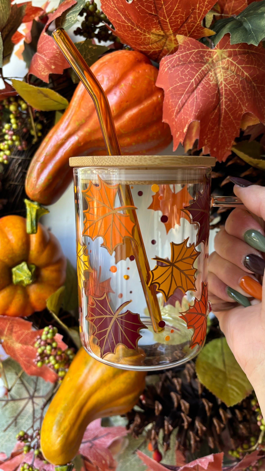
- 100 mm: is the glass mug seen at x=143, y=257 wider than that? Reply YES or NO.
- NO.
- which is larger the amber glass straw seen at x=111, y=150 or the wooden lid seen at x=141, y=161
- The amber glass straw.
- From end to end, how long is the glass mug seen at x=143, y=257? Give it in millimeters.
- About 133 mm.
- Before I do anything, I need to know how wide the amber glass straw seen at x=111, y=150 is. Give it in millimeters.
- About 7 mm.
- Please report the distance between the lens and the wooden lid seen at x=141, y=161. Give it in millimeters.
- About 206 mm.
